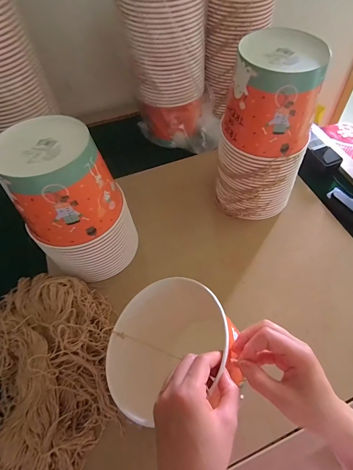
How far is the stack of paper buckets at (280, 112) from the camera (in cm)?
51.5
